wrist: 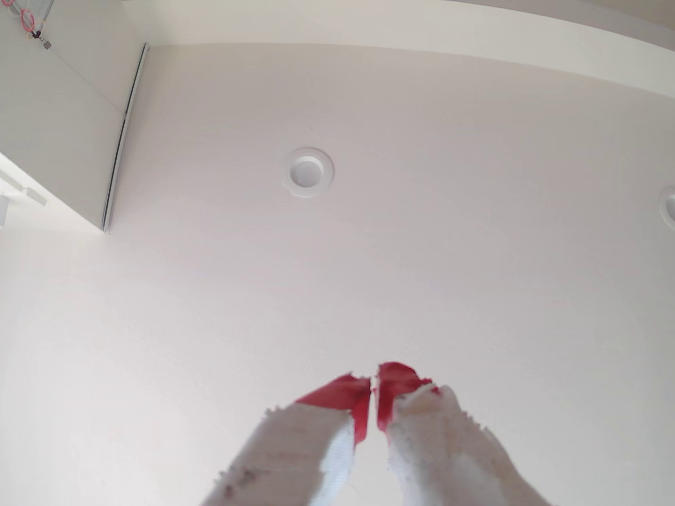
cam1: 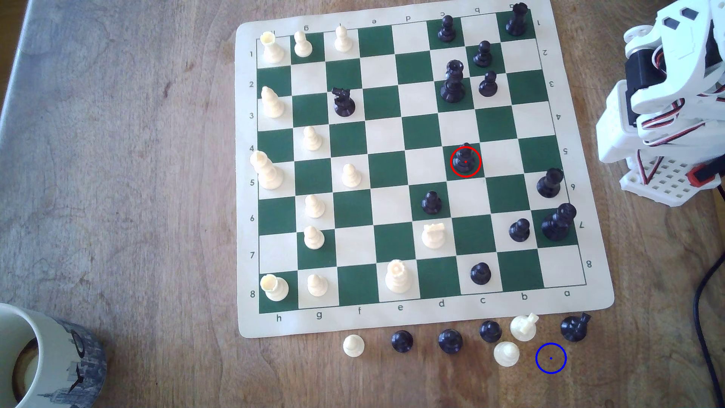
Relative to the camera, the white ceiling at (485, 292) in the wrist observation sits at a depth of 40.2 centimeters.
